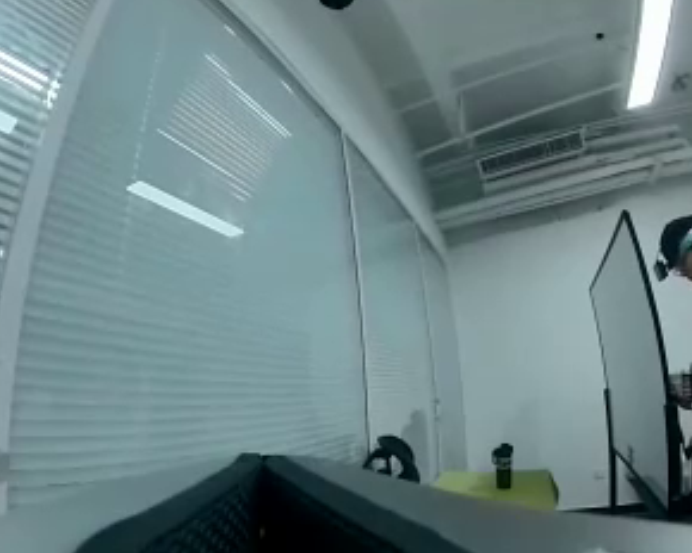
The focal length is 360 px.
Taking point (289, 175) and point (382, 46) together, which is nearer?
point (289, 175)

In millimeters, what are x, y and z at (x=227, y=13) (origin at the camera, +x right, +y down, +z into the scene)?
(-335, -864, 975)

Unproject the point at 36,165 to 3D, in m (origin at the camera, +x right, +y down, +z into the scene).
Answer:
(-0.428, -0.168, 0.379)

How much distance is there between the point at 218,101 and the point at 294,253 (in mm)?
461

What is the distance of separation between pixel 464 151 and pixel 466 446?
8.709ft

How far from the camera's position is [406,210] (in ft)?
7.994

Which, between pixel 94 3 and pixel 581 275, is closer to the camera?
pixel 94 3

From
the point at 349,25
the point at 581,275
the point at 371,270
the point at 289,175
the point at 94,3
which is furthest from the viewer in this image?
the point at 581,275

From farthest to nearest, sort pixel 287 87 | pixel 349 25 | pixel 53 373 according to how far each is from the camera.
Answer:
pixel 349 25
pixel 287 87
pixel 53 373

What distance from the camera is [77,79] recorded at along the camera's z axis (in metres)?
0.461

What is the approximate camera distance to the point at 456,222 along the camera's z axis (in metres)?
3.501

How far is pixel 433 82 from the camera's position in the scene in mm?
2648

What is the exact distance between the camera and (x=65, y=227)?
0.415 meters

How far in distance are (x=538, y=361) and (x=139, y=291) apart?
3290 millimetres

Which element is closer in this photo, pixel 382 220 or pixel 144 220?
pixel 144 220

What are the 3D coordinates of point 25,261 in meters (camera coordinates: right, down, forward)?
(-0.405, -0.024, 0.343)

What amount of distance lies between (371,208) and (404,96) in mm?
1706

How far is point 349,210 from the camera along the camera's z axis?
4.820 feet

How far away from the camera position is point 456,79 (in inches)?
103.93

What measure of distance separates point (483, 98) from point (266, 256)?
2.778 metres

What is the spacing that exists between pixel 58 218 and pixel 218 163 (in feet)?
1.424

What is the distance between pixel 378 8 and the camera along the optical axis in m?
2.076

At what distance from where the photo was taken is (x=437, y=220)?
3.524 meters
